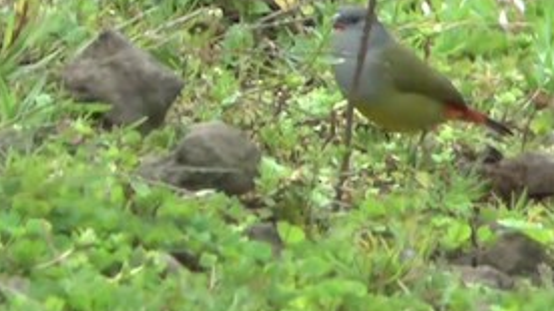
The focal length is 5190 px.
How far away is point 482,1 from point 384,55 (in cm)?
280

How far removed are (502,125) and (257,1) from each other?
1.15 metres

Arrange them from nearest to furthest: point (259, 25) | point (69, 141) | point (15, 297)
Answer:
point (15, 297), point (69, 141), point (259, 25)

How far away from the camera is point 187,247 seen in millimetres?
10878

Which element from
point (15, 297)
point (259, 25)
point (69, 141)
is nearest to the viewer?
point (15, 297)

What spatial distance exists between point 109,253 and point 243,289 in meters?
0.29

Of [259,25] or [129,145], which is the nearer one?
[129,145]

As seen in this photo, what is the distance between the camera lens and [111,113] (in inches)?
480

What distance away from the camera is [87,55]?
12.4m

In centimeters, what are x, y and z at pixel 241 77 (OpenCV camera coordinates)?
(-9, -21, 1368)

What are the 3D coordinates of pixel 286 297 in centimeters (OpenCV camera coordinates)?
(2, 29, 1058)

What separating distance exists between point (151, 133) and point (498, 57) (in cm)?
303

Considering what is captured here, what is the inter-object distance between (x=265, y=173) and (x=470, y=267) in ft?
2.02

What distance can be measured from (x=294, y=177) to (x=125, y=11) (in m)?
2.04

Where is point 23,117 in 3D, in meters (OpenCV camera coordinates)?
(-0.58, -0.09, 11.92)

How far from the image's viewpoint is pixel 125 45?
40.7ft

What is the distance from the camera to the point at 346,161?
484 inches

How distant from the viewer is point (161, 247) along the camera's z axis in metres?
10.8

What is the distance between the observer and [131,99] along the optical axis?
481 inches

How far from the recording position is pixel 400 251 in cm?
1130

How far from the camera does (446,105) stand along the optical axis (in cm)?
1300
